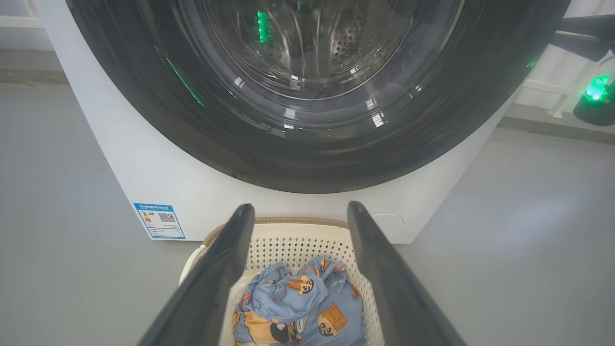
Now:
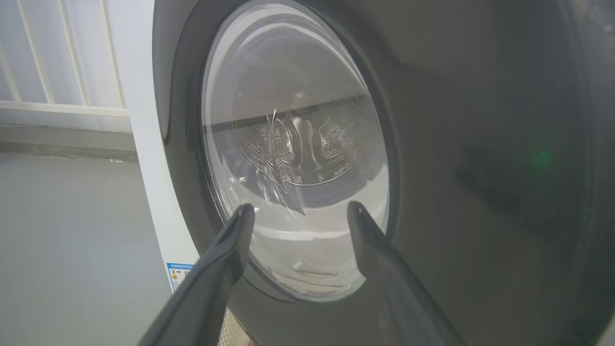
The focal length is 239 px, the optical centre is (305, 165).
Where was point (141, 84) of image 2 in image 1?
out of view
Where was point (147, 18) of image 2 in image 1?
out of view
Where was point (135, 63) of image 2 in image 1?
out of view
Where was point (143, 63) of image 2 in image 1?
out of view
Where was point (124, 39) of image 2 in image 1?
out of view
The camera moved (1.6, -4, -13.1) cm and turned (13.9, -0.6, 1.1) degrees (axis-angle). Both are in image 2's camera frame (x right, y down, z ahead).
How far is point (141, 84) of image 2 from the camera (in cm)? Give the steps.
Same point in image 1: out of view, so can't triangulate
Depth ~ 34.4 cm
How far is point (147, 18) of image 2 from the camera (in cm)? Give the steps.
Same point in image 1: out of view, so can't triangulate
Depth ~ 30.7 cm
